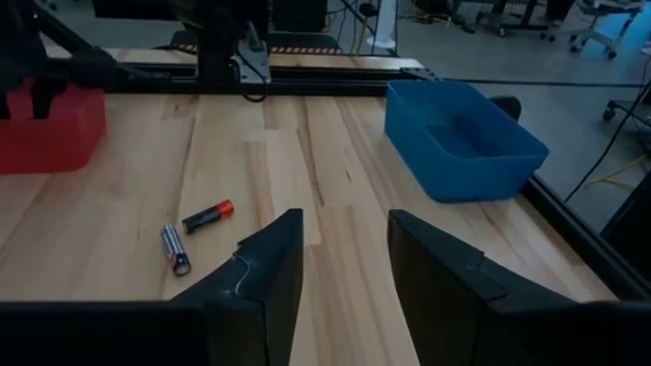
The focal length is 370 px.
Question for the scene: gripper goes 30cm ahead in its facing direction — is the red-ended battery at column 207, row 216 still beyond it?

No

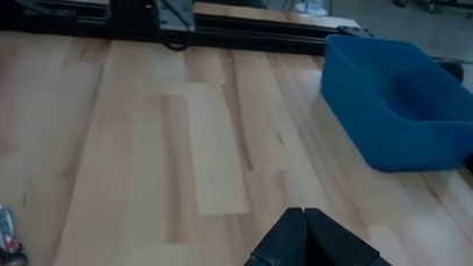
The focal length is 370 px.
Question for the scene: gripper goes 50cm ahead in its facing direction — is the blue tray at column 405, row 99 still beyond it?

No

